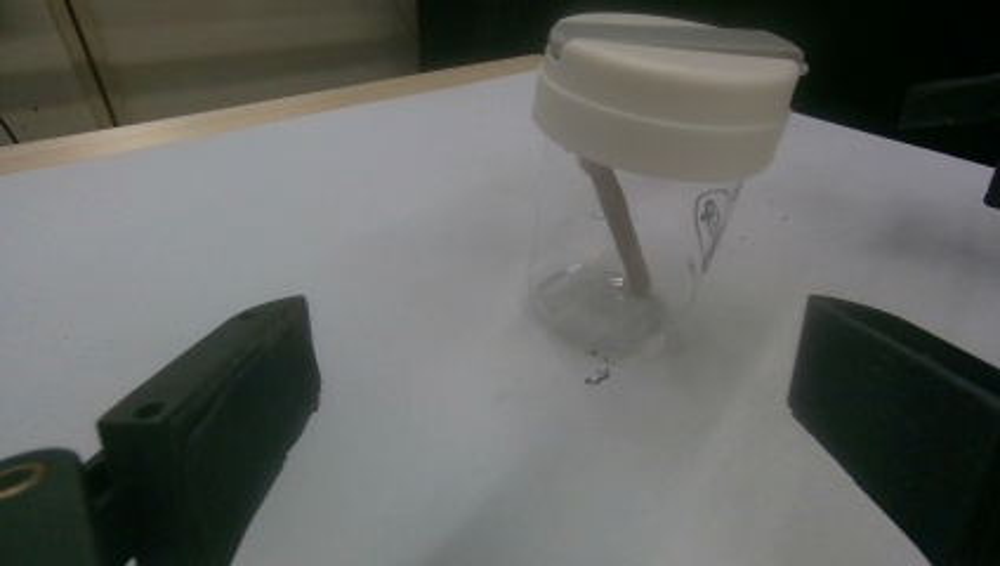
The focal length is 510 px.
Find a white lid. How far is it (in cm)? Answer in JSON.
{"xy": [661, 112], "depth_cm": 14.1}
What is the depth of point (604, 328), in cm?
20.7
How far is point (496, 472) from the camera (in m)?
0.17
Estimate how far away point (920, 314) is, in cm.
25.5
